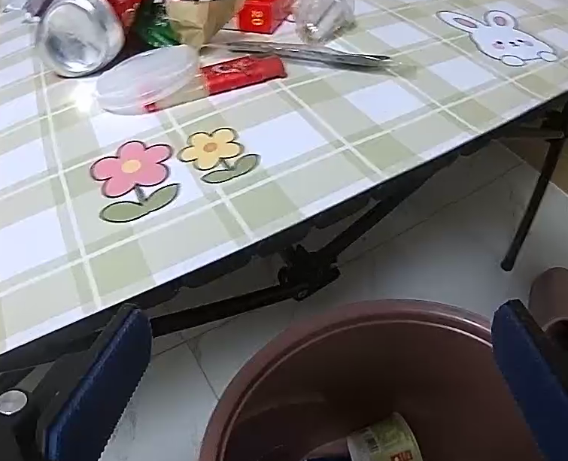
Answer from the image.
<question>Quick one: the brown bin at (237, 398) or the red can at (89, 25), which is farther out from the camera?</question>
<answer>brown bin</answer>
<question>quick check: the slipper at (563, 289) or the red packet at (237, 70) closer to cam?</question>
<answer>red packet</answer>
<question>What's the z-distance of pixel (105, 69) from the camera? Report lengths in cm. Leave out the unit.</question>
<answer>28.1</answer>
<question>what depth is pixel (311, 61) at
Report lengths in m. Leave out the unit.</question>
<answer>0.275</answer>
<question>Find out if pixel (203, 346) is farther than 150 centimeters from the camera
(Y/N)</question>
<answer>N</answer>
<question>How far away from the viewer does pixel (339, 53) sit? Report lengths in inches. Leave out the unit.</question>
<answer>10.9</answer>
